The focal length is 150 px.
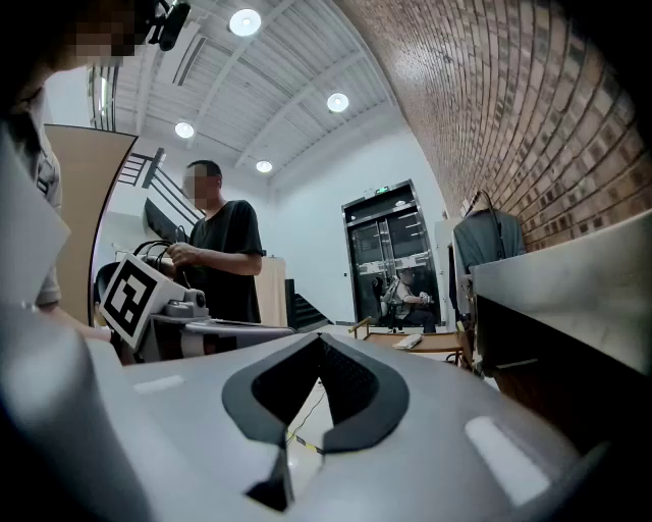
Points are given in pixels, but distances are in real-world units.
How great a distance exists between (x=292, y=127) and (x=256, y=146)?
55.21 inches

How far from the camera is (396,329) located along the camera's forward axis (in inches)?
95.40

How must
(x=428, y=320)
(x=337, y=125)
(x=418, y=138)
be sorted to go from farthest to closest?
(x=337, y=125) > (x=418, y=138) > (x=428, y=320)

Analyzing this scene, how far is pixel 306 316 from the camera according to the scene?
3.917 meters

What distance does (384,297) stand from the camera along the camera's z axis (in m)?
2.265

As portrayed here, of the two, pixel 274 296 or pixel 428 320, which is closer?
pixel 428 320

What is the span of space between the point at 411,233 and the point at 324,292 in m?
2.715

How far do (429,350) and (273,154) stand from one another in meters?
6.355

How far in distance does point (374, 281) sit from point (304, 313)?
2.307 m

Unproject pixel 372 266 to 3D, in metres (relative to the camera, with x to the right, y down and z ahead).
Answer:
(1.241, 0.188, 3.728)

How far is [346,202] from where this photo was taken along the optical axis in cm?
403.0

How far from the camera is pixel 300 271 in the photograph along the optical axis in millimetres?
4822

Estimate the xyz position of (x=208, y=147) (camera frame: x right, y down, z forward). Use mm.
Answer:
(-3859, -3778, 3774)

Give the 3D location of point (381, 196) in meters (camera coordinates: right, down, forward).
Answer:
(1.480, -1.582, 3.567)

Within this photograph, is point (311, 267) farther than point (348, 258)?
Yes

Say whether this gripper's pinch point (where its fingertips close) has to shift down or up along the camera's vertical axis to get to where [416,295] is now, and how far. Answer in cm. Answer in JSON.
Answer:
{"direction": "down", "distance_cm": 73.8}

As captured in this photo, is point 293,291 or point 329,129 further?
point 329,129

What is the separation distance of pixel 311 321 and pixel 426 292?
282.3 centimetres

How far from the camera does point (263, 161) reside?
13.774ft

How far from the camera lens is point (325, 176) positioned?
4.462m

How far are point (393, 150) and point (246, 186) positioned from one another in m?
4.942

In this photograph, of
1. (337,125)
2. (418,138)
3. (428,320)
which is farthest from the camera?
(337,125)

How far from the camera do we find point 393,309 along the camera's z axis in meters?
2.177

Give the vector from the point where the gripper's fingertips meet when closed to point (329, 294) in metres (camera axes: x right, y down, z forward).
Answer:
(0.198, 0.923, 4.095)

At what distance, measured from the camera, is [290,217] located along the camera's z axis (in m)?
5.205

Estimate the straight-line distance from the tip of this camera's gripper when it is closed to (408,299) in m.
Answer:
2.365

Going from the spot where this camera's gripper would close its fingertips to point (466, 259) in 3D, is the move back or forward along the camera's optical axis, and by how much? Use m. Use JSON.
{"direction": "forward", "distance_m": 0.570}
